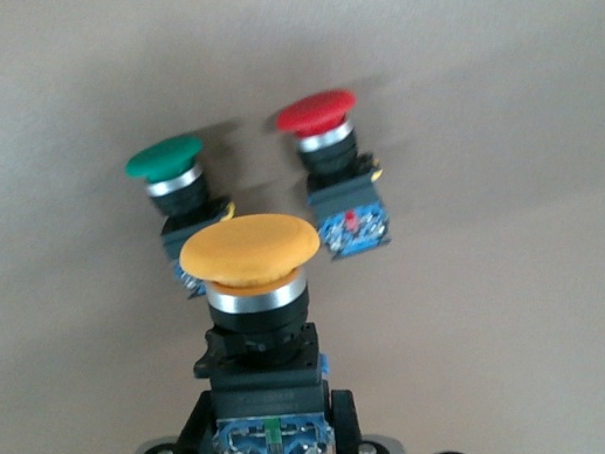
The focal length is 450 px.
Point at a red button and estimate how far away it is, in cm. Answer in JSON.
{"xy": [315, 112], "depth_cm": 20.3}
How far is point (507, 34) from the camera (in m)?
0.21
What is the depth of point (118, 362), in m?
0.30
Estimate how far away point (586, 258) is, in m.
0.27
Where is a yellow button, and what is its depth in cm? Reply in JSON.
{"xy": [253, 254], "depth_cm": 12.2}
